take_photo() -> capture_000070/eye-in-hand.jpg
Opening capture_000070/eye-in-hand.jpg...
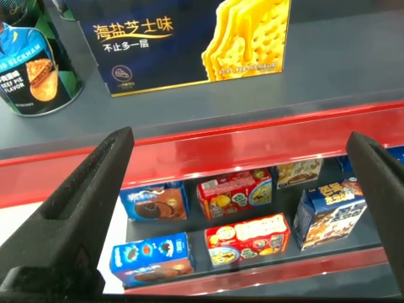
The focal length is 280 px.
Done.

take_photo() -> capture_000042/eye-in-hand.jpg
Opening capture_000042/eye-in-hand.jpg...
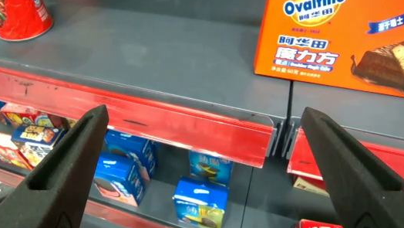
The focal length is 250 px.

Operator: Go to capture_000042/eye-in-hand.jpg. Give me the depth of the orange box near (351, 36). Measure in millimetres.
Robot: Estimated at 203 millimetres.
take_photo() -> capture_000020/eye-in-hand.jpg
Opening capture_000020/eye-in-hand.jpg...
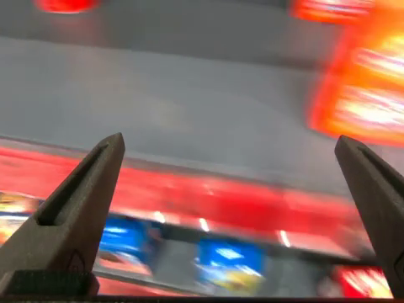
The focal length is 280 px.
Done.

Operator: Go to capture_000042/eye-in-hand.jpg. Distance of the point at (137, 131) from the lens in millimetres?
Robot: The depth is 260 millimetres.
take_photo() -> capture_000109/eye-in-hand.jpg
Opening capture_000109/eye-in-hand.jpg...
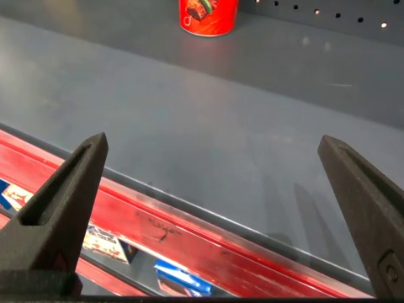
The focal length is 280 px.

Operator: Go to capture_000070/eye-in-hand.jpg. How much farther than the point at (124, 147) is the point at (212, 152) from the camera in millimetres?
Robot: Looks like 78 millimetres.
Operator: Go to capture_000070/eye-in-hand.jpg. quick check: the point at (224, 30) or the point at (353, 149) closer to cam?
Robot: The point at (353, 149) is nearer.
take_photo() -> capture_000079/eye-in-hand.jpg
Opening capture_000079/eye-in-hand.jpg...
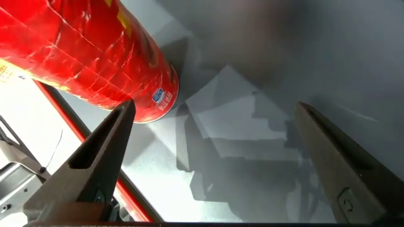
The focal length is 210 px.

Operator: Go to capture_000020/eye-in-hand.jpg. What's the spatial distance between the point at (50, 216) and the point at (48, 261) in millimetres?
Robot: It's about 18 millimetres.
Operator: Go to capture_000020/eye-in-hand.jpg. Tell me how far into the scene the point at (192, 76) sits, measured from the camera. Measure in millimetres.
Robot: Roughly 277 millimetres from the viewpoint.
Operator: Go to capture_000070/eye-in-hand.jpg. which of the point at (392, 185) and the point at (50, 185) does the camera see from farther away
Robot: The point at (50, 185), by depth.
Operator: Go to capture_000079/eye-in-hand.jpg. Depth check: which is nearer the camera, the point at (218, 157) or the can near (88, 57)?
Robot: I'd say the can near (88, 57).
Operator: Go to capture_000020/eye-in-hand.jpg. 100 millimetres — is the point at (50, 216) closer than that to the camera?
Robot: Yes.
